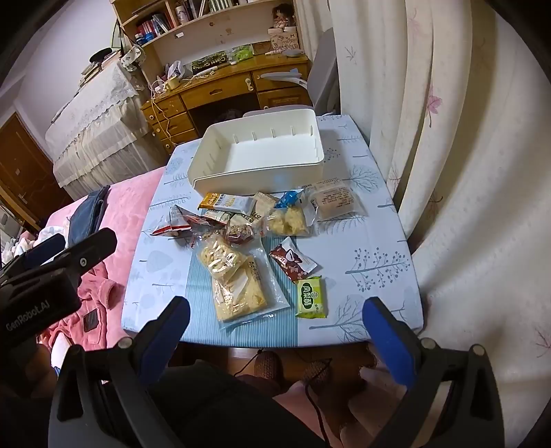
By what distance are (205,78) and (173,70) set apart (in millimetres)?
354

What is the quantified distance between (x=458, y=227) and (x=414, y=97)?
20.8 cm

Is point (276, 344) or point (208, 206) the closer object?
point (276, 344)

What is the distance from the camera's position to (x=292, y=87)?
1074 millimetres

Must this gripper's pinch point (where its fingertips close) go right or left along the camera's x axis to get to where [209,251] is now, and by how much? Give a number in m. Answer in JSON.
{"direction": "left", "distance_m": 0.127}

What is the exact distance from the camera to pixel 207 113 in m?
1.47

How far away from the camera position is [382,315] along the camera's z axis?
8.8 cm

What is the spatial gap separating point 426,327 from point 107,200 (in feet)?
4.67

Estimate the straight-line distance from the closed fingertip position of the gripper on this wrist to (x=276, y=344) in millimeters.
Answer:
251

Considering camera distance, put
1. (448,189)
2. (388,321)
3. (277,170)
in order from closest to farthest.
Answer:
(388,321)
(448,189)
(277,170)

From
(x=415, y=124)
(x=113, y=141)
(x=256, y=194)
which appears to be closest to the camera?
(x=415, y=124)

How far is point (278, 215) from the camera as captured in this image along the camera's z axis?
426 mm

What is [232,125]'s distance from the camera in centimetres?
56.7

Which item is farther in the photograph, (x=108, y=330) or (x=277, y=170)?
(x=108, y=330)

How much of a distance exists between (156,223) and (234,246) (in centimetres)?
28.9

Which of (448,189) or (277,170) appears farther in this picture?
(277,170)

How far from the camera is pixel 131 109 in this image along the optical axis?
3.625 ft

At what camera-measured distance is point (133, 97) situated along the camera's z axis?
3.501 ft

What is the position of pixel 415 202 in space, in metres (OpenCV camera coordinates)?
(0.254, -0.063, 0.322)

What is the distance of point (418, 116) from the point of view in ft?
0.78

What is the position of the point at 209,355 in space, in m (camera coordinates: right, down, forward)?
(-0.348, 0.612, 0.932)

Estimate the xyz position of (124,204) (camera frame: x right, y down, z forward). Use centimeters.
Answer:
(-74.1, -16.1, 82.8)

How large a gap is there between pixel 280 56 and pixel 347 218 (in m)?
1.33

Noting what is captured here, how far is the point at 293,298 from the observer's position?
1.204 ft

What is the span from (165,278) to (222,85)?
3.995ft

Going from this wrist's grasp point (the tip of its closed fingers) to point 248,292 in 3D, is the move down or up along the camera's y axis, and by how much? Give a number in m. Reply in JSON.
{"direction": "down", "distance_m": 0.060}

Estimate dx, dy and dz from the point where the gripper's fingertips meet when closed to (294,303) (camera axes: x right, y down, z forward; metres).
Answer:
(0.031, 0.082, 0.233)
